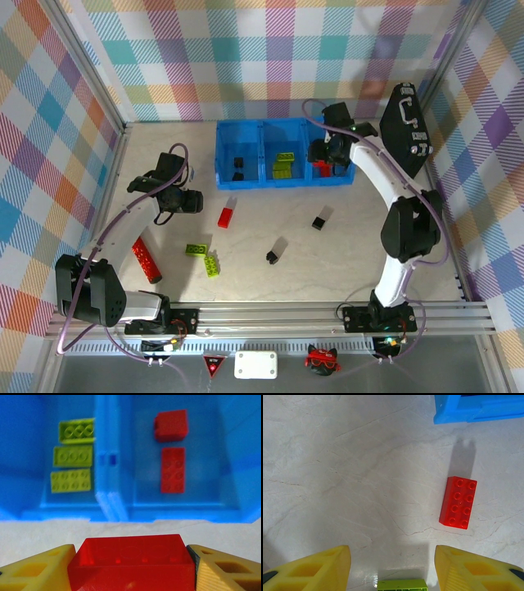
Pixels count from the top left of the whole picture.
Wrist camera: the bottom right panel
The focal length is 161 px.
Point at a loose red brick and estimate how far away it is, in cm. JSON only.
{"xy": [458, 501], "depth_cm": 19.8}
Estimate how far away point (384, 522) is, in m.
0.216
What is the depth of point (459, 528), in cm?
20.0
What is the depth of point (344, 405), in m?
0.208
